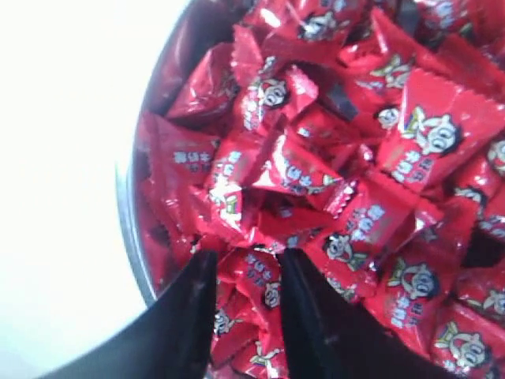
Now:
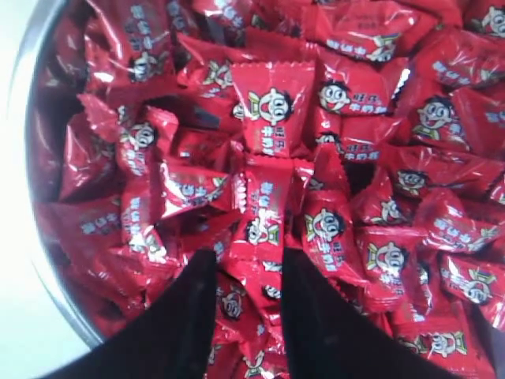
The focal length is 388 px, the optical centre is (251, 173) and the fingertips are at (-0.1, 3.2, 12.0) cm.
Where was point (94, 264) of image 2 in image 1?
[170, 193]
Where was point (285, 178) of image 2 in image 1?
[401, 213]
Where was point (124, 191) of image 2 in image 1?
[227, 137]
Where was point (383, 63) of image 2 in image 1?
out of view
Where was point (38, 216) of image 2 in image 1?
[141, 122]
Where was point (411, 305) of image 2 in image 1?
out of view
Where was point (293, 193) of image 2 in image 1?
[399, 231]
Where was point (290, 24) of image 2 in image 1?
[500, 52]
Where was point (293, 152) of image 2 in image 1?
[426, 191]
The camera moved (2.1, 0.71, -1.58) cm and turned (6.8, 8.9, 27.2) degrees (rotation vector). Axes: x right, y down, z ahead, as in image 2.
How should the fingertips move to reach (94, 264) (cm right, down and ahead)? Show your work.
Same point in image 1: (170, 193)
Lens distortion: small
Without the rotation = (170, 193) rotated by (-6.8, -8.9, -27.2) degrees = (135, 292)
Shift in x = 135 - 94 = 41 px
Pixels from centre = 135 - 251 = -116 px
Depth = (focal length × move right - pixels from centre × move ahead) / shift = (388 × 2.1 - (-116) × (-1.58)) / 41 = (814.8 - 183.28) / 41 = 631.52 / 41 = 15.4 cm
Right of the camera = (x - centre x) × depth / focal length = (94 - 251) × 15.4 / 388 = -6.2 cm
Down from the camera = (y - centre y) × depth / focal length = (264 - 173) × 15.4 / 388 = 3.6 cm
From the fingertips = (right, down, depth) - fingertips = (-6.2, 3.6, 15.4) - (-0.1, 3.2, 12.0) = (-6.1, 0.4, 3.4) cm
Between the fingers? no
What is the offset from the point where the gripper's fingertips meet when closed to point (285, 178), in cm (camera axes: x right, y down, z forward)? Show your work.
Same point in image 1: (401, 213)
Lens distortion: small
Without the rotation = (401, 213) rotated by (-6.8, -8.9, -27.2) degrees = (350, 199)
Shift in x = 350 - 285 = 65 px
Pixels from centre = 350 - 251 = 99 px
Depth = (focal length × move right - pixels from centre × move ahead) / shift = (388 × 2.1 - 99 × (-1.58)) / 65 = (814.8 - (-156.42)) / 65 = 971.22 / 65 = 14.9 cm
Right of the camera = (x - centre x) × depth / focal length = (285 - 251) × 14.9 / 388 = 1.3 cm
Down from the camera = (y - centre y) × depth / focal length = (178 - 173) × 14.9 / 388 = 0.2 cm
From the fingertips = (right, down, depth) - fingertips = (1.3, 0.2, 14.9) - (-0.1, 3.2, 12.0) = (1.4, -3.0, 2.9) cm
Between the fingers? no
